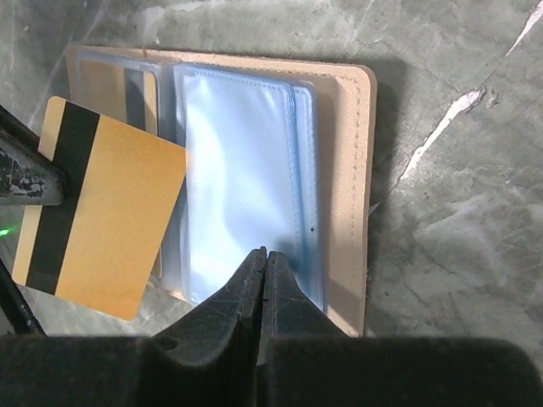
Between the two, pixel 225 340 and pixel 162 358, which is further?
pixel 225 340

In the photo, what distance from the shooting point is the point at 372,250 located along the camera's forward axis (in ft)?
0.447

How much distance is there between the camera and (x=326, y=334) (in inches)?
3.13

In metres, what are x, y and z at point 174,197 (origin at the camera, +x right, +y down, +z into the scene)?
(-0.037, -0.002, 0.176)

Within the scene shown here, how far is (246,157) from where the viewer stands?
5.90 inches

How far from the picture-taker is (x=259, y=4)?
0.463 feet

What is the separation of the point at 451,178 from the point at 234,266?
8.5cm

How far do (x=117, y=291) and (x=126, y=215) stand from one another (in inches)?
1.40

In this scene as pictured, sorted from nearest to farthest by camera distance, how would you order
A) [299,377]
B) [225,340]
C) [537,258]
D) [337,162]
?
[299,377]
[225,340]
[537,258]
[337,162]

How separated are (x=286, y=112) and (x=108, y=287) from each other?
112 millimetres

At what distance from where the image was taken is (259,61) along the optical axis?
141 millimetres

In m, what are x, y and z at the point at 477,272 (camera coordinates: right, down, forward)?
(0.054, 0.018, 0.117)

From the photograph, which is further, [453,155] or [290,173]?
[290,173]

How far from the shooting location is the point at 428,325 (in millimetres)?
130

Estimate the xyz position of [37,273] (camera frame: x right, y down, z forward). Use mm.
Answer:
(-97, 29, 191)

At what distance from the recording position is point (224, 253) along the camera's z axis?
0.557 ft

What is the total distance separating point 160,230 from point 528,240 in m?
0.130

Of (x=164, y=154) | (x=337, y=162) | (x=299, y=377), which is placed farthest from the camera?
(x=164, y=154)

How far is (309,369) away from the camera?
3.2 cm

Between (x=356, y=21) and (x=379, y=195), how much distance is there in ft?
0.158

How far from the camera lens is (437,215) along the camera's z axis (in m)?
0.120

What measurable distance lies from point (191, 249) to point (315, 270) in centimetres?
5.9
